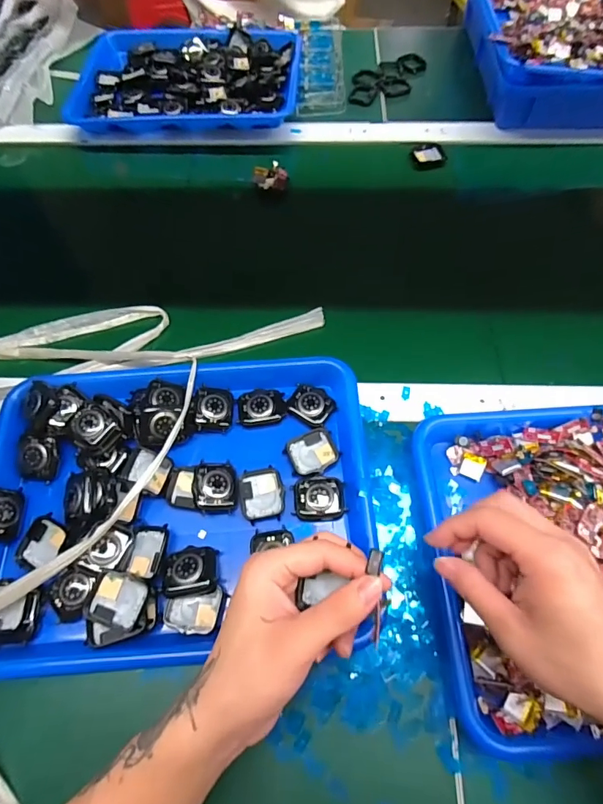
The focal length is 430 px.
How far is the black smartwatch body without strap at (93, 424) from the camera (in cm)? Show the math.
Edge pixels: (69, 427), (123, 427)
Physical span ≈ 5.0 cm
Span in the image = 123 - 69 = 54 px
Depth = focal length * physical span / span in the image = 430 * 5.0 / 54 = 39.8 cm
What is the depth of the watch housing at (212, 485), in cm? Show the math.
Edge pixels: (215, 464), (215, 512)
Physical span ≈ 4.3 cm
Span in the image = 512 - 464 = 48 px
Depth = focal length * physical span / span in the image = 430 * 4.3 / 48 = 38.5 cm
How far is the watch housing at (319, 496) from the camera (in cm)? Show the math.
Edge pixels: (293, 499), (344, 499)
Physical span ≈ 4.4 cm
Span in the image = 344 - 293 = 51 px
Depth = focal length * physical span / span in the image = 430 * 4.4 / 51 = 37.1 cm
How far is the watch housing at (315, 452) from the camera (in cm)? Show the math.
Edge pixels: (290, 464), (334, 444)
Physical span ≈ 4.5 cm
Span in the image = sqrt((334 - 290)^2 + (464 - 444)^2) = 48 px
Depth = focal length * physical span / span in the image = 430 * 4.5 / 48 = 40.3 cm
